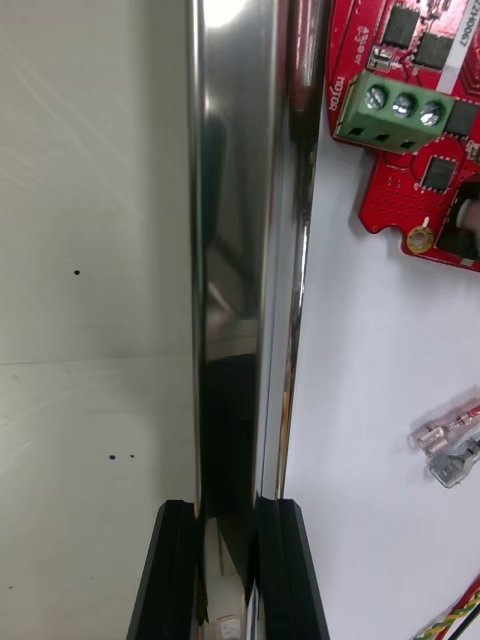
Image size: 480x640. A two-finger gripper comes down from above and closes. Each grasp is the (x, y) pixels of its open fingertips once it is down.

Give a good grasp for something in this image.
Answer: [[354, 194], [412, 30]]

